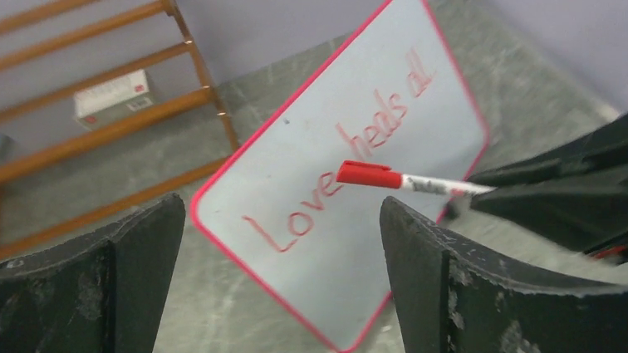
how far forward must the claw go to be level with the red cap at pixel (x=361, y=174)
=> The forward offset of the red cap at pixel (x=361, y=174) from the gripper's fingertips along the tool axis is 5.6 cm.
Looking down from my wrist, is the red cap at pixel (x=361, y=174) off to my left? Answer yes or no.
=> no
